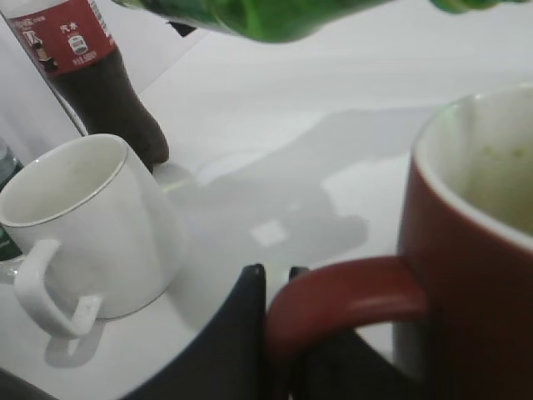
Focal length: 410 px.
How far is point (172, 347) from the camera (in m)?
0.238
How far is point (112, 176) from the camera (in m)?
0.235
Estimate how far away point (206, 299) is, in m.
0.257
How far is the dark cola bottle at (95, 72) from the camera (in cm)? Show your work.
Physical size ≈ 6.4 cm
Edge pixels: (57, 97), (122, 55)
Apparent size = √((122 - 57)² + (97 - 55)²) = 77 px
Depth = focal length · physical size / apparent size = 410 · 6.4 / 77 = 34.1 cm
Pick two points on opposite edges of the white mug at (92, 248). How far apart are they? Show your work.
Physical size ≈ 11.9 cm
Edge pixels: (45, 154), (125, 314)
Apparent size = √((125 - 45)² + (314 - 154)²) = 179 px
